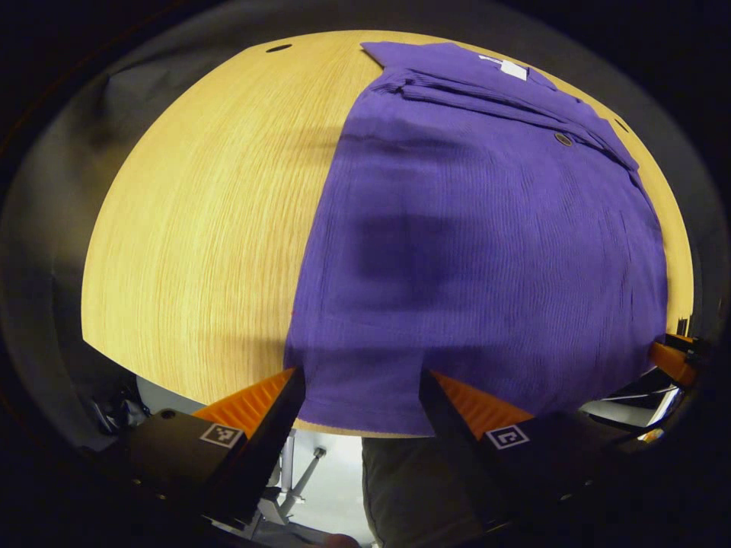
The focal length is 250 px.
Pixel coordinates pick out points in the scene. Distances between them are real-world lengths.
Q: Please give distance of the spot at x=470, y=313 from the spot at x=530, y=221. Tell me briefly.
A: Just about 9.4 centimetres.
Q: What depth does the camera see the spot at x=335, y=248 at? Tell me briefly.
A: 15.8 centimetres, roughly.
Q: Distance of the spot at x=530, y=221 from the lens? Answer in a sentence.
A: It's about 14.9 centimetres away.
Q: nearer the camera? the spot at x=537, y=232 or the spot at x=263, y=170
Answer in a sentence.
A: I'd say the spot at x=537, y=232.
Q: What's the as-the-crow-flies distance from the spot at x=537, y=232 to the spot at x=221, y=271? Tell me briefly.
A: Around 23.9 centimetres.
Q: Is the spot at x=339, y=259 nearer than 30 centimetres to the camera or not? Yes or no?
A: Yes
